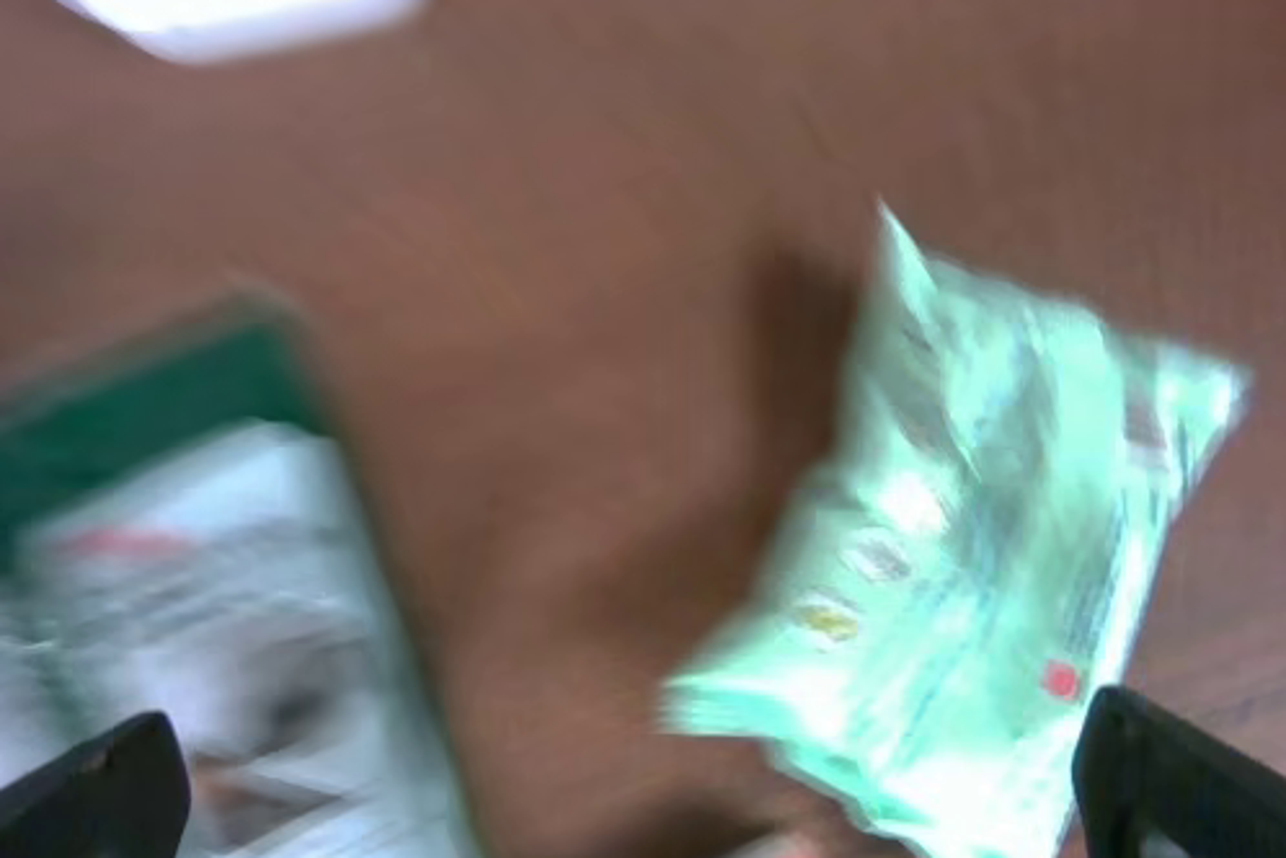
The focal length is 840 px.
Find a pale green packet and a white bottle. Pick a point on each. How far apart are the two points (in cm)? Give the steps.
Pale green packet: pixel (933, 629), depth ~ 16.2 cm
White bottle: pixel (233, 34), depth ~ 24.1 cm
Difference across the image ~ 23.2 cm
Depth difference = 24.1 - 16.2 = 7.9 cm
Distance = sqrt(difference across the image**2 + depth difference**2) = sqrt(23.2**2 + 7.9**2) = 24.5 cm
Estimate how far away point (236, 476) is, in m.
0.20
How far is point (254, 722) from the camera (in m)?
0.18
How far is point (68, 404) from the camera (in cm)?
21.9
